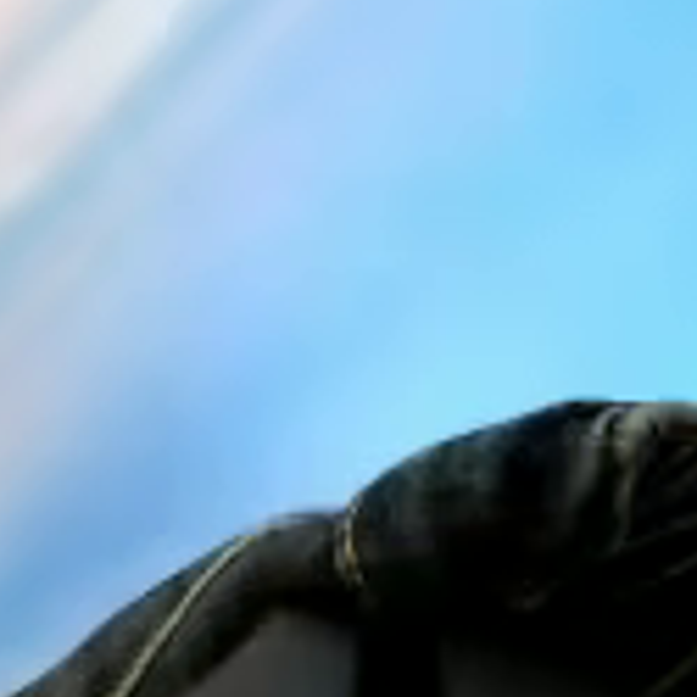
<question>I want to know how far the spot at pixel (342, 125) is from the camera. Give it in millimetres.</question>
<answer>266 millimetres</answer>
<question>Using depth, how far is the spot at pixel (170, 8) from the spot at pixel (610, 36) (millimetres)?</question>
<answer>108 millimetres</answer>
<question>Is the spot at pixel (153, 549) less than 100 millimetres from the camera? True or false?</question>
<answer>False</answer>
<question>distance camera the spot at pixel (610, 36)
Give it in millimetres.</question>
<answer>240 millimetres</answer>
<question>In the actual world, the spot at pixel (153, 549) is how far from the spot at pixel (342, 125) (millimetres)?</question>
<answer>97 millimetres</answer>
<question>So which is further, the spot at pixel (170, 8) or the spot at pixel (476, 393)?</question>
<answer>The spot at pixel (170, 8)</answer>
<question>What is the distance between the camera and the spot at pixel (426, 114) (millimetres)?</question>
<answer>256 millimetres</answer>
